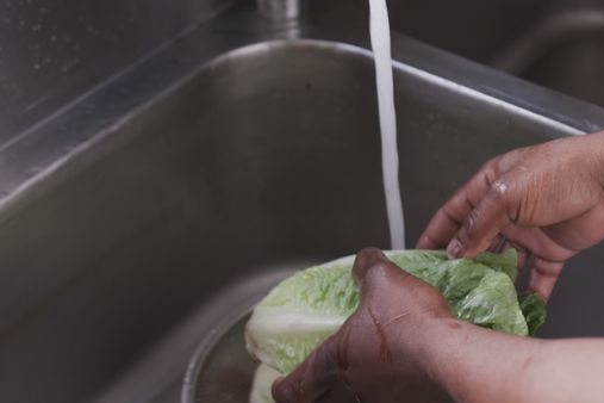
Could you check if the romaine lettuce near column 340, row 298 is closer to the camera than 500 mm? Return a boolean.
false

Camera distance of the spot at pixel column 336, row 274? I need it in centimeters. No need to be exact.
approximately 97 cm

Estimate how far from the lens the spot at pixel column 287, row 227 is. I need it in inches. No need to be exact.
approximately 46 in

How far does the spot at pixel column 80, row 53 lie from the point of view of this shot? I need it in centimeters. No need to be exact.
approximately 101 cm

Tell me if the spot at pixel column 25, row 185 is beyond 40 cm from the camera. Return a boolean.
true

